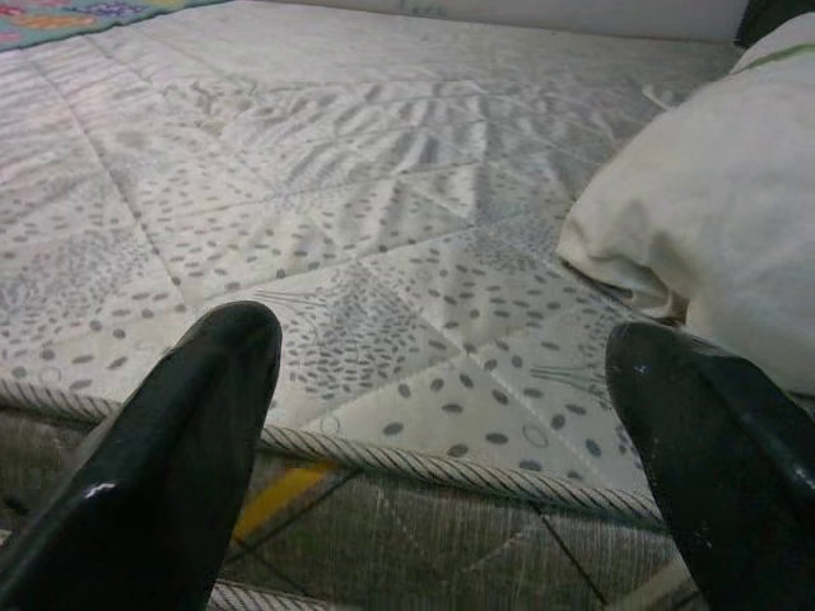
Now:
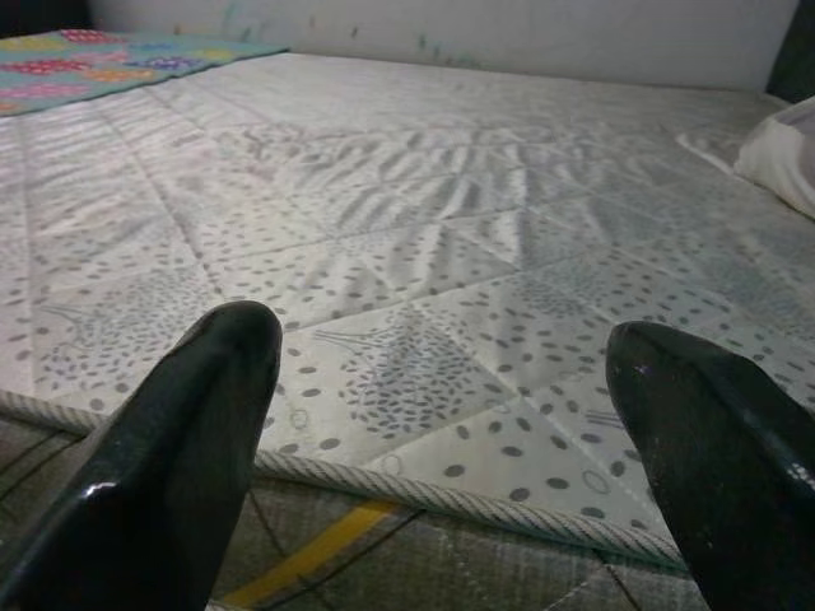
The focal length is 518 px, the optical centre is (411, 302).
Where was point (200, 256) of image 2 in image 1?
[138, 216]
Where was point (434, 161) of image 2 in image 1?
[392, 114]
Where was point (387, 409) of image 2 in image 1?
[328, 369]
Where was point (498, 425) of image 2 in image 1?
[440, 382]
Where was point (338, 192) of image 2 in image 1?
[289, 148]
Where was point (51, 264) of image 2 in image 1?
out of view
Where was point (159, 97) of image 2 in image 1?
[101, 46]
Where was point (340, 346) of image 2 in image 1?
[282, 306]
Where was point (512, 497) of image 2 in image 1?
[450, 453]
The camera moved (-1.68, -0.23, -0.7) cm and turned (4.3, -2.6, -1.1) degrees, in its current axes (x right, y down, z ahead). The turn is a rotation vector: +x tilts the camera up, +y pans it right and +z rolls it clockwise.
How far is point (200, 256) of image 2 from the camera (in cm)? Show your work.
In image 1: (138, 216)
Lens distortion: small
Without the rotation = (138, 216) rotated by (-4.3, 2.6, 1.1) degrees = (171, 252)
Disparity in x = 171 − 200 = -29 px
Pixels from centre = 171 − 411 = -240 px
Depth = (focal length × move right − pixels from centre × move ahead) / disparity = (518 × (-1.68) − (-240) × (-0.7)) / (-29) = (-870.24 − 168) / (-29) = -1038.24 / (-29) = 35.8 cm
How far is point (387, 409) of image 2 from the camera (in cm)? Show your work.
In image 1: (328, 369)
Lens distortion: small
Without the rotation = (328, 369) rotated by (-4.3, 2.6, 1.1) degrees = (349, 407)
Disparity in x = 349 − 387 = -38 px
Pixels from centre = 349 − 411 = -62 px
Depth = (focal length × move right − pixels from centre × move ahead) / disparity = (518 × (-1.68) − (-62) × (-0.7)) / (-38) = (-870.24 − 43.4) / (-38) = -913.64 / (-38) = 24.0 cm
